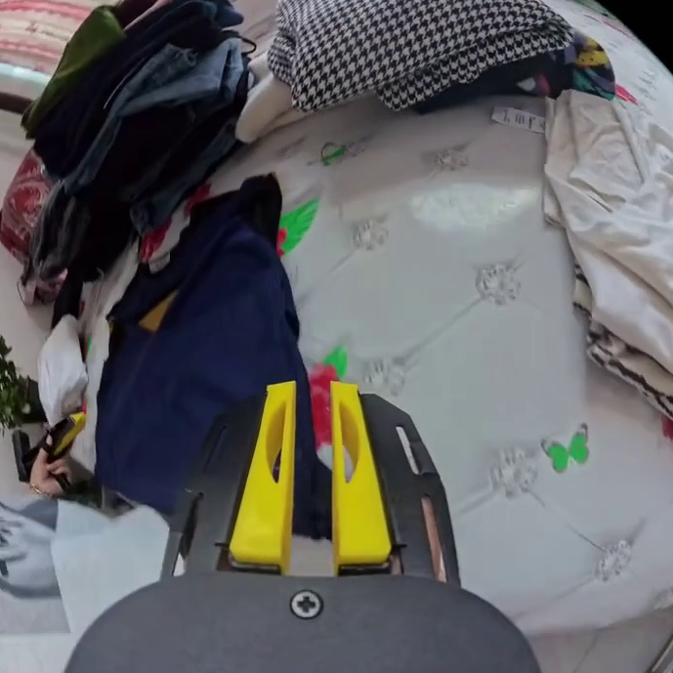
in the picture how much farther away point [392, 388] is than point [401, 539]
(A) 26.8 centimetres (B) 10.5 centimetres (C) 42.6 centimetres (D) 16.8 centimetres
D
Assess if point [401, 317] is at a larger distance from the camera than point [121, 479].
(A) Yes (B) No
B
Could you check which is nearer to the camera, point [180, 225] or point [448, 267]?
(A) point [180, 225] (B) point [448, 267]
B
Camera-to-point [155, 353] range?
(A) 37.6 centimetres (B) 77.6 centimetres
A
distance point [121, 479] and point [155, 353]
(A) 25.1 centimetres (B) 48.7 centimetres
A
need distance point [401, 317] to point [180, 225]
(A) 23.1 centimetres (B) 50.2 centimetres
B
